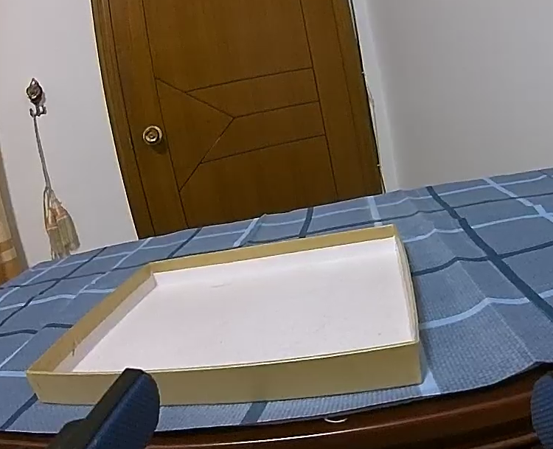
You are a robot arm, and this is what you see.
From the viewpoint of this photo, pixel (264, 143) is 1.672 m away.
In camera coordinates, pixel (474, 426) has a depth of 0.225 m.
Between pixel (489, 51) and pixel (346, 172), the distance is 0.846 m.
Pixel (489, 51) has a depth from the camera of 0.995 m.
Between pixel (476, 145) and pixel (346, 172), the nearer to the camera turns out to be pixel (476, 145).
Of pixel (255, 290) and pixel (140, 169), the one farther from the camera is pixel (140, 169).
